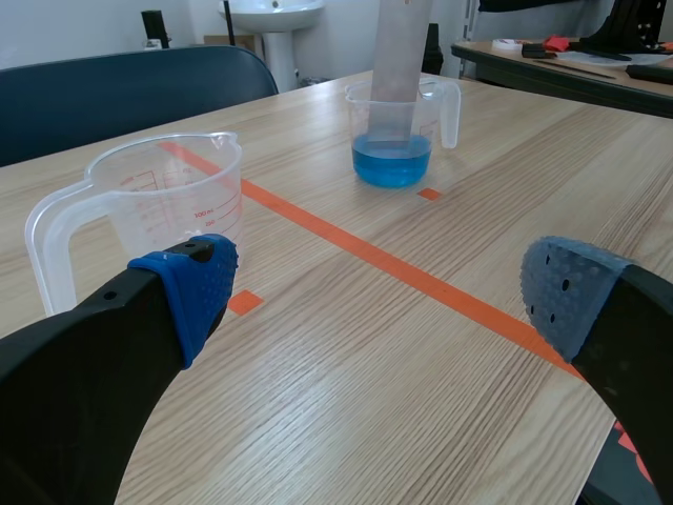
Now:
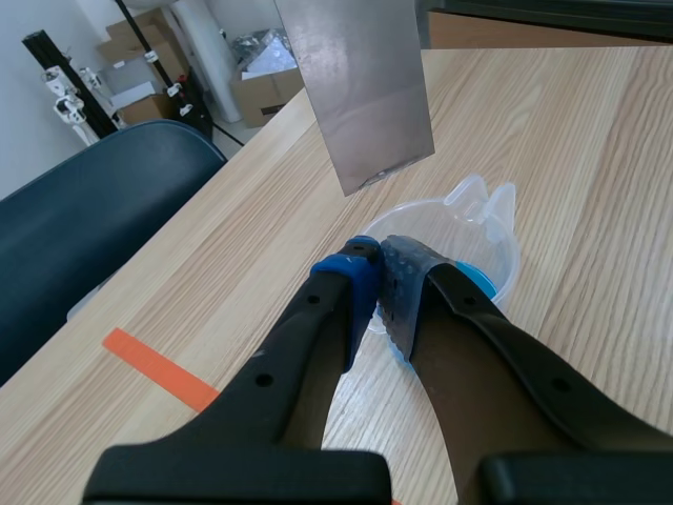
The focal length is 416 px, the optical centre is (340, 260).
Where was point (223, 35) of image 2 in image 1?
[296, 73]
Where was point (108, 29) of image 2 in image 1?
[205, 37]
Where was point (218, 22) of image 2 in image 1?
[295, 62]
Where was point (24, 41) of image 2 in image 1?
[143, 12]
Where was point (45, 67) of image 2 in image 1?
[149, 37]
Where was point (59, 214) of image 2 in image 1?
[150, 78]
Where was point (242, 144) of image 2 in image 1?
hidden
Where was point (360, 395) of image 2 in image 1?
[325, 187]
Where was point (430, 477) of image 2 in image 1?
[353, 218]
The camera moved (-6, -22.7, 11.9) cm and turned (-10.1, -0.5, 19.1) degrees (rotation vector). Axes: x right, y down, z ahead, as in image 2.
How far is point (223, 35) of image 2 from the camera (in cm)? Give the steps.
Same point in image 1: (296, 73)
Lens distortion: small
Corrected for the turn = (296, 73) rotated by (10.1, 0.5, -19.1) degrees = (218, 6)
Disparity in y = 6 - 35 = -29 px
Pixels from centre = 6 - 260 = -254 px
Depth = (focal length * move down - pixels from centre * move ahead) / disparity = (416 * (-22.7) - (-254) * 11.9) / (-29) = (-9443.2 - (-3022.6)) / (-29) = -6420.6 / (-29) = 221.4 cm
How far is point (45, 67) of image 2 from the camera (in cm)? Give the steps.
Same point in image 1: (149, 37)
Lens distortion: small
Corrected for the turn = (149, 37) rotated by (10.1, 0.5, -19.1) degrees = (52, 21)
Disparity in y = 21 - 67 = -46 px
Pixels from centre = 21 - 260 = -239 px
Depth = (focal length * move down - pixels from centre * move ahead) / disparity = (416 * (-22.7) - (-239) * 11.9) / (-46) = (-9443.2 - (-2844.1)) / (-46) = -6599.1 / (-46) = 143.5 cm
